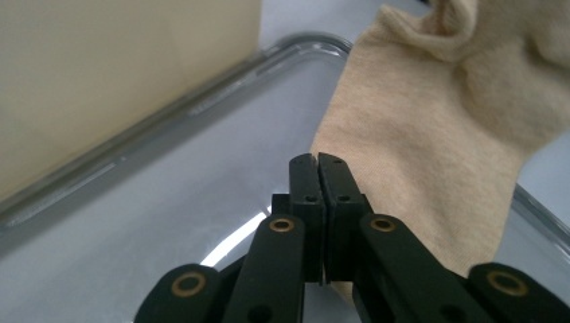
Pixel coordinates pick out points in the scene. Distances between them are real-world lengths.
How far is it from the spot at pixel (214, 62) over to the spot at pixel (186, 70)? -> Close to 1.5 cm.
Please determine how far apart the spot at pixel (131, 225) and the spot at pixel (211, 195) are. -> It's about 3.4 cm.
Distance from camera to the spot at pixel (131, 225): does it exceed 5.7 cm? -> Yes
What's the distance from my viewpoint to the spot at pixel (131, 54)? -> Estimated at 10.3 cm.
